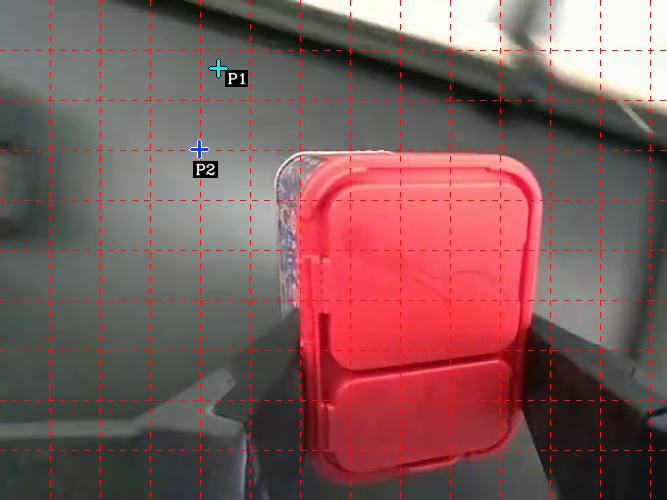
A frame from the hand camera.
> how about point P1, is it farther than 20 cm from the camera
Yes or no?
yes
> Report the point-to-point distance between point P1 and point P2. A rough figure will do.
Just about 5 cm.
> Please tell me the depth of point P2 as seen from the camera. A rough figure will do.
About 28 cm from the camera.
